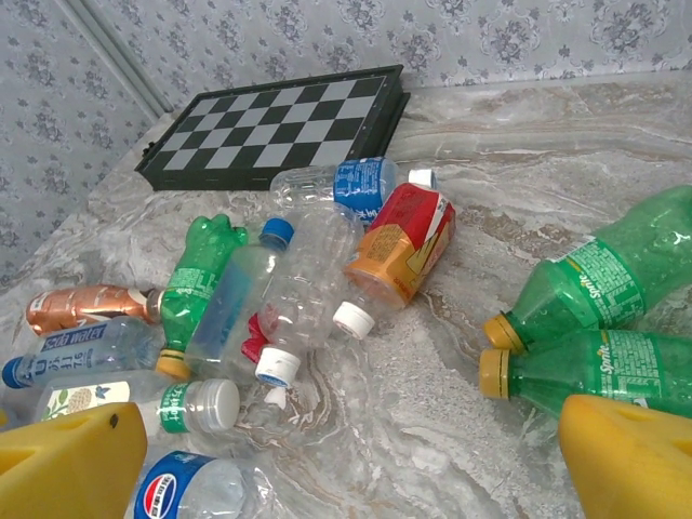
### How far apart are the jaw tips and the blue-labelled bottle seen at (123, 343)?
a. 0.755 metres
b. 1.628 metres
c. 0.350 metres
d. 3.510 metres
c

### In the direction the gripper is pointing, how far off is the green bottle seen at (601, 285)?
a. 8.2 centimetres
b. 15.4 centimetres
b

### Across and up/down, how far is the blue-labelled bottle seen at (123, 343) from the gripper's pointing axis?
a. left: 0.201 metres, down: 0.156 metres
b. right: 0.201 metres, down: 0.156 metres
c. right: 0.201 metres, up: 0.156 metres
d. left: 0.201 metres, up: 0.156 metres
a

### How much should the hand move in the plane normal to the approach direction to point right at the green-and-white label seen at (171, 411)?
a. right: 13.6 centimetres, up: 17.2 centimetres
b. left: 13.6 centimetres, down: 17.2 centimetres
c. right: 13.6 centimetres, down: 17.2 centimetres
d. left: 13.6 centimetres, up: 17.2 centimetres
b

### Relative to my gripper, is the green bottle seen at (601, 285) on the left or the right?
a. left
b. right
b

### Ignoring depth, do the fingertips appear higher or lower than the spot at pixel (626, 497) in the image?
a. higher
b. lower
a

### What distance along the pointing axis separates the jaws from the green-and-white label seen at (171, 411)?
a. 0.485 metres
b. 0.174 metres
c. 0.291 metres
b

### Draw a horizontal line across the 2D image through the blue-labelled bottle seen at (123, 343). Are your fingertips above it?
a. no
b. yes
a

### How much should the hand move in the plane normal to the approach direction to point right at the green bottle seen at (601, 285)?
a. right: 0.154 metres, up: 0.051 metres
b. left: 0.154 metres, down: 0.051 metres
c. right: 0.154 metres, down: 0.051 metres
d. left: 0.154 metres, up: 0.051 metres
c

